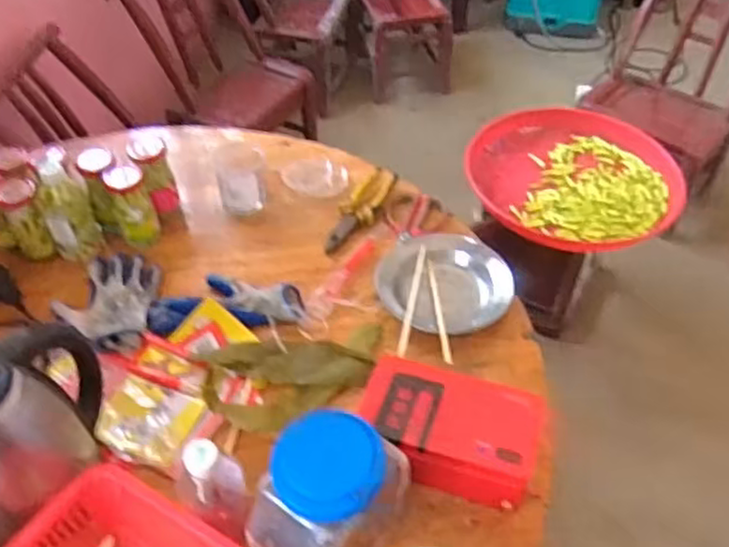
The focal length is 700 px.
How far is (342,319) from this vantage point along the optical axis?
0.972 meters

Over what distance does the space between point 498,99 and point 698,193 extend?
0.764 m

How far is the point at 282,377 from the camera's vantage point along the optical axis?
35.86 inches

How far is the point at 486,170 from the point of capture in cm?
156.5

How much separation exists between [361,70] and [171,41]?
0.781m

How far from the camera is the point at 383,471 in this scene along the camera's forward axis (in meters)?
0.644

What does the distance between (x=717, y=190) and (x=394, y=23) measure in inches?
41.73

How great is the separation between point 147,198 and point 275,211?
0.208 metres

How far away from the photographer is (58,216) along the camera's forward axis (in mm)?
1000

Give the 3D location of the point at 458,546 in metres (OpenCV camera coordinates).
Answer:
(0.104, 0.300, 0.766)

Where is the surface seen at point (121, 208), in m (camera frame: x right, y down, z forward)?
(-0.360, -0.096, 1.031)

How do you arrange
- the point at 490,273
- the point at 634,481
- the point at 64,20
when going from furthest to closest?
the point at 64,20 > the point at 634,481 > the point at 490,273

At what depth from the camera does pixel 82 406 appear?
0.838 meters

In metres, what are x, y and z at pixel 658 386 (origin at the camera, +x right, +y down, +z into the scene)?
(0.696, 0.268, 1.651)

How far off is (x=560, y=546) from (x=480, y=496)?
2.343ft

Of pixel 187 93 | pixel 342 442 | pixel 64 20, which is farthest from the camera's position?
pixel 187 93

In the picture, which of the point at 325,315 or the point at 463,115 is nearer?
the point at 325,315

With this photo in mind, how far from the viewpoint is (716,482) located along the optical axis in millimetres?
1461

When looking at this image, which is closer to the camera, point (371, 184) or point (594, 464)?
point (371, 184)

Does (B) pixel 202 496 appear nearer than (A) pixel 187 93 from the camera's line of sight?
Yes

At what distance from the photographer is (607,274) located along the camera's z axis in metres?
1.812

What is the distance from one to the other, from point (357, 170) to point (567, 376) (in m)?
0.808

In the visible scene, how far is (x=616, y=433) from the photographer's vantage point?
1.546m
